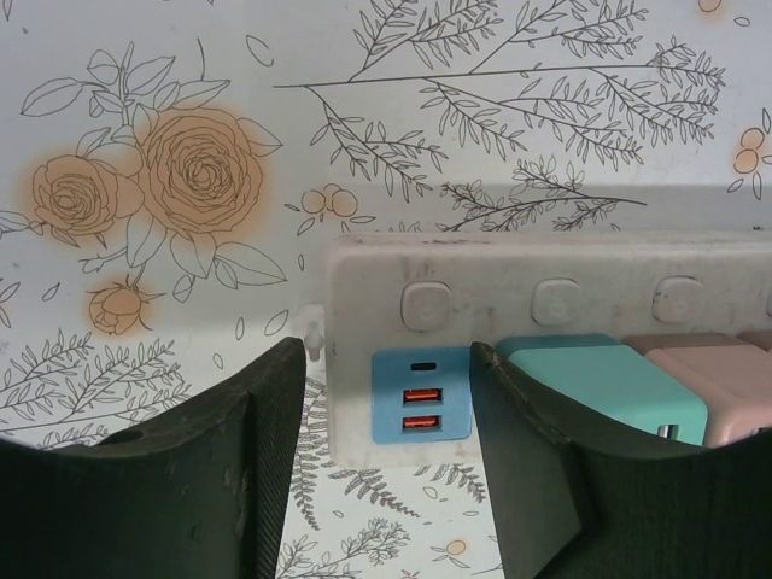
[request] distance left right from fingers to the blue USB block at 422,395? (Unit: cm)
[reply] Right by 1.2 cm
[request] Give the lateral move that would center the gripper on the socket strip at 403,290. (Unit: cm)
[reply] Right by 0.5 cm
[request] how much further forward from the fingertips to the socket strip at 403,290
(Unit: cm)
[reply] 1.1 cm
